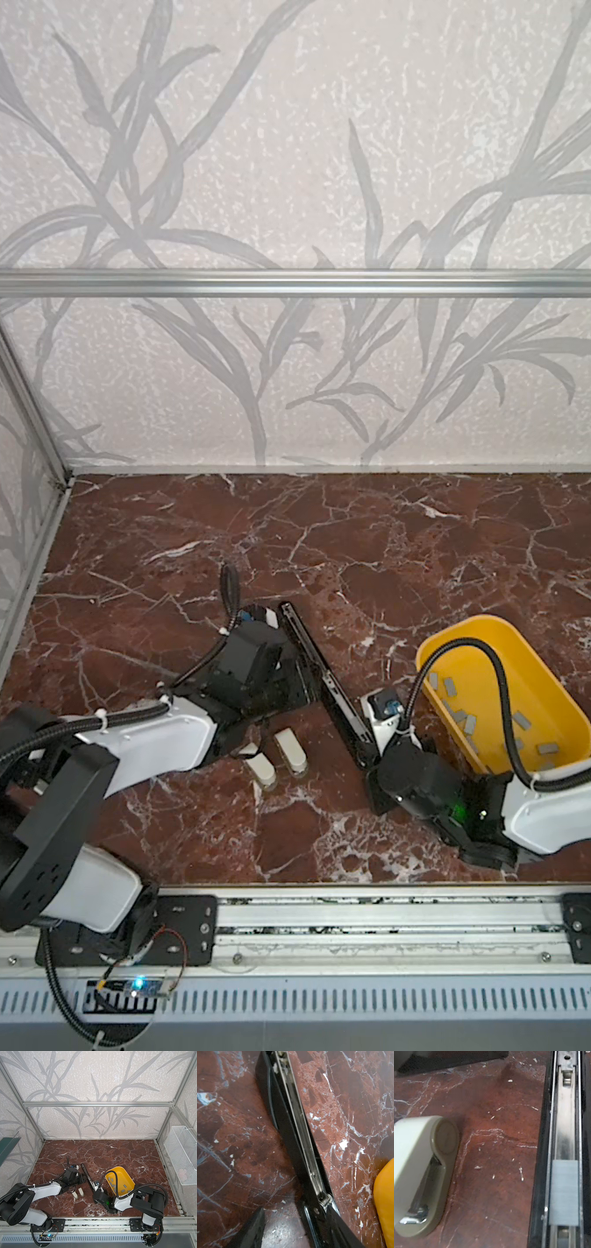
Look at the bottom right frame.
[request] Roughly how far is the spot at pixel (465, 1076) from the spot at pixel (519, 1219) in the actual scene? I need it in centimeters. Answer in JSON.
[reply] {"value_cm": 11.9}
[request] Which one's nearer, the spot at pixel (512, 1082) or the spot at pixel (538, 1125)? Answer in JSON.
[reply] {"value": "spot at pixel (538, 1125)"}
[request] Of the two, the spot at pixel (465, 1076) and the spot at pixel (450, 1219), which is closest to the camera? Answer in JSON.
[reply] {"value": "spot at pixel (450, 1219)"}
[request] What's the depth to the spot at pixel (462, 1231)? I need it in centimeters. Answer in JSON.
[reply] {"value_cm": 14.6}
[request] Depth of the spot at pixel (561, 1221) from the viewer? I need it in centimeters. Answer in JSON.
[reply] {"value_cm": 9.1}
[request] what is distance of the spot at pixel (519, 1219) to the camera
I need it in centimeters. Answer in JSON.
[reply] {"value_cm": 13.3}
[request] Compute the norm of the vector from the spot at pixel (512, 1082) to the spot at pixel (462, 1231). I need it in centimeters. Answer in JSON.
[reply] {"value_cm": 10.0}
